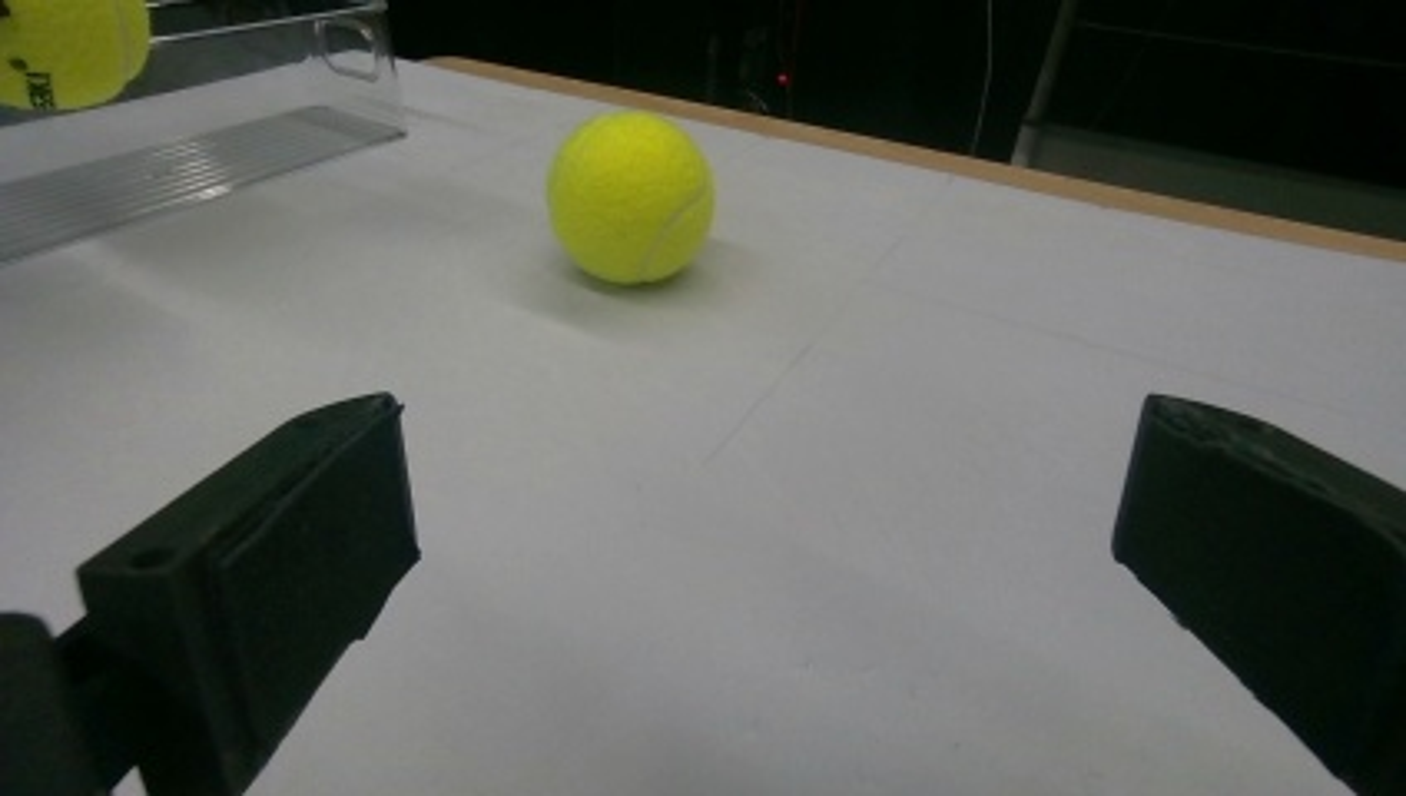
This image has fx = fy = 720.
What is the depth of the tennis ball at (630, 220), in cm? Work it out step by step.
Physical size ≈ 6.4 cm
Edges: (630, 111), (630, 283)
Size in pixels = 283 − 111 = 172 px
Distance = focal length × physical size / size in pixels = 720 × 6.4 / 172 = 26.8 cm
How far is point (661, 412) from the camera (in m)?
0.231
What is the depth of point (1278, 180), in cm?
132.3
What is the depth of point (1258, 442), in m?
0.077
